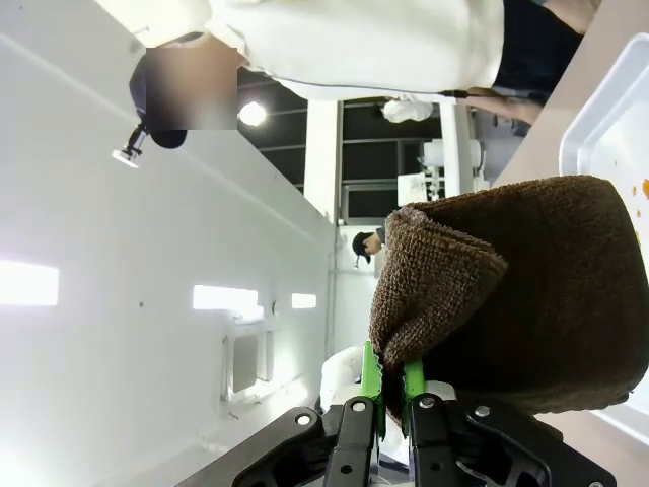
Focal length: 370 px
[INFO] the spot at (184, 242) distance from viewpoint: 2.488 m
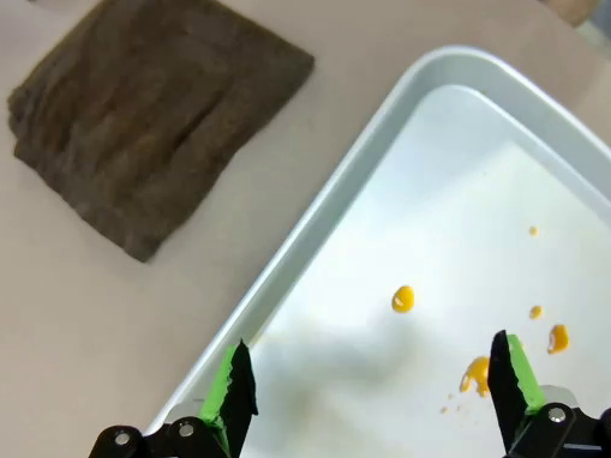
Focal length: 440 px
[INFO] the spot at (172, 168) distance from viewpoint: 0.243 m
